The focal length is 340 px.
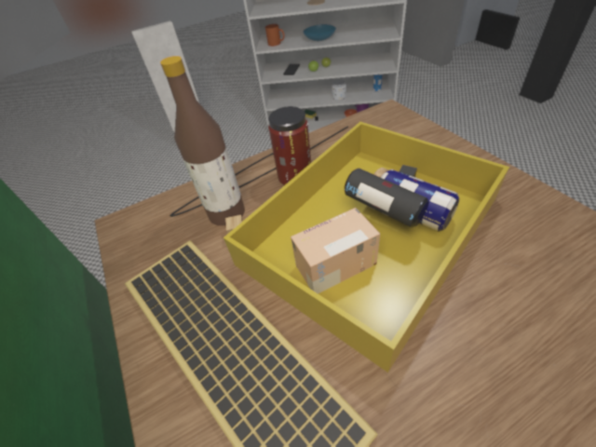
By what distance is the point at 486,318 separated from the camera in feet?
1.575

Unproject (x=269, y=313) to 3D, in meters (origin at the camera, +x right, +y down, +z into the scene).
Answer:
(-0.044, 0.139, 0.522)

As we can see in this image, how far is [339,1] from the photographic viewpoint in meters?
1.836

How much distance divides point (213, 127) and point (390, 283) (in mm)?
375

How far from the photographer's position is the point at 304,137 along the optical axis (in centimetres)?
64.3

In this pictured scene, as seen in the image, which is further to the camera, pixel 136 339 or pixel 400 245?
pixel 400 245

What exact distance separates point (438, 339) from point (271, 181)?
1.480ft

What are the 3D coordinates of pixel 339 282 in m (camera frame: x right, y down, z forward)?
(0.066, 0.095, 0.542)

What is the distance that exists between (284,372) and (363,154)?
50.8 cm

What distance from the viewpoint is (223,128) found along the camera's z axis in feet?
8.095

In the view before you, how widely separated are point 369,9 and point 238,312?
2.120 meters

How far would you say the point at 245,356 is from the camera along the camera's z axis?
1.519 feet

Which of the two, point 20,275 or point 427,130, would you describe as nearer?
point 20,275

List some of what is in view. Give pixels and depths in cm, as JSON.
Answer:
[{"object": "jar", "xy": [290, 142], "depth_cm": 63.2}, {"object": "can", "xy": [386, 196], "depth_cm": 54.0}, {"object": "box", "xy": [335, 250], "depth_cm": 49.1}, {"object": "keyboard", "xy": [241, 359], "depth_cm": 46.0}]

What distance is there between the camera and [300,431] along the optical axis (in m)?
0.395

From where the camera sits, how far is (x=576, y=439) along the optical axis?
0.376m

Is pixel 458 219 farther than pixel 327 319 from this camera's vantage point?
Yes

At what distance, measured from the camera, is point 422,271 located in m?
0.541
